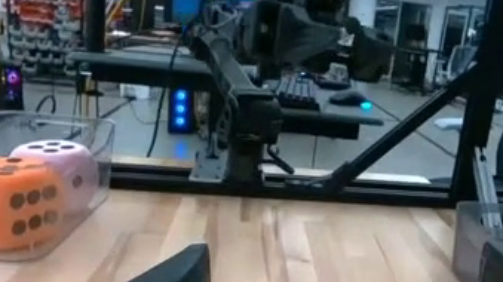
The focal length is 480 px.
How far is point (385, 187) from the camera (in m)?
0.82
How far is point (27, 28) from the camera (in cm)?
459.3
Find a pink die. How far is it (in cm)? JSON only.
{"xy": [68, 158], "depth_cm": 58.0}
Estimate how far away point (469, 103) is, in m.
0.74
